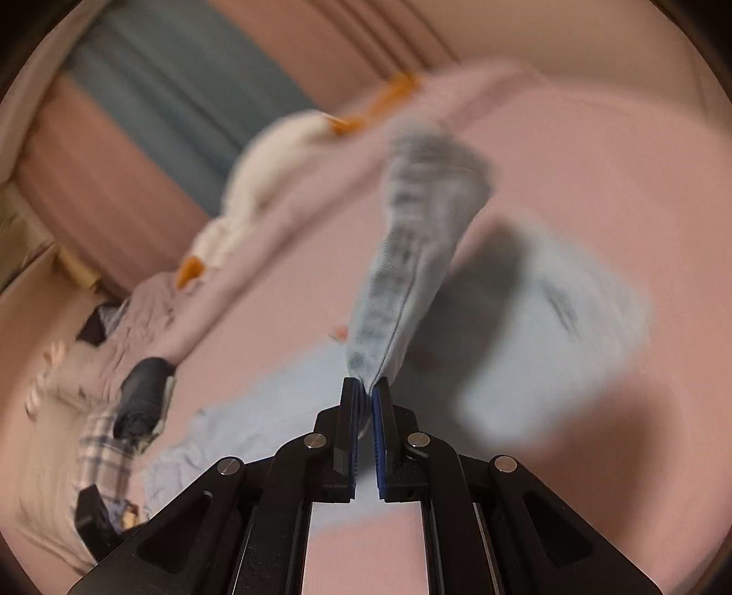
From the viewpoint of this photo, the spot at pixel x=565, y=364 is 13.3 cm away.
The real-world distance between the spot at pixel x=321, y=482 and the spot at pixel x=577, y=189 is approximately 29.0 cm.
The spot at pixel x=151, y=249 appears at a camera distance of 120.2 cm.
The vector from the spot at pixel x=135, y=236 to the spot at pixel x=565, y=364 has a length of 176.0 cm.
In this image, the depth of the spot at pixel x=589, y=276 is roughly 14.9 cm.
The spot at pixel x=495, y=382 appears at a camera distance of 15.4 cm.
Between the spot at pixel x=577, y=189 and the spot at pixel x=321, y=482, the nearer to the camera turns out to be the spot at pixel x=321, y=482.
